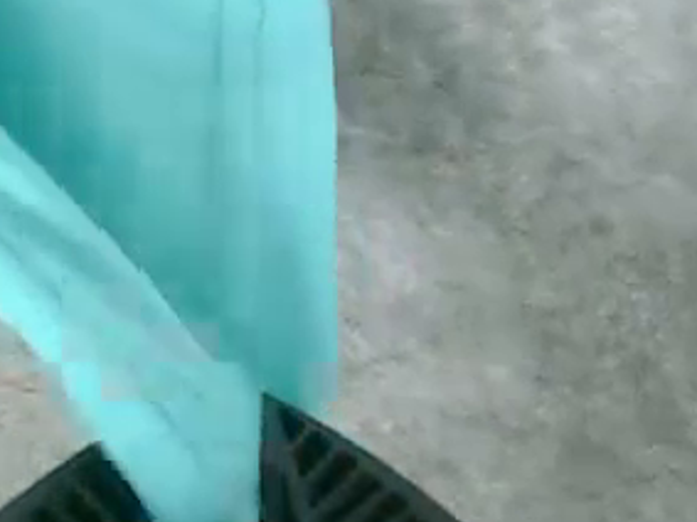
In the depth comparison of pixel (483,373) and pixel (161,464), the closer one is pixel (161,464).
The estimated depth of pixel (557,25) from the camera is 27cm.
Pixel (437,178) appears at a camera distance of 27cm.
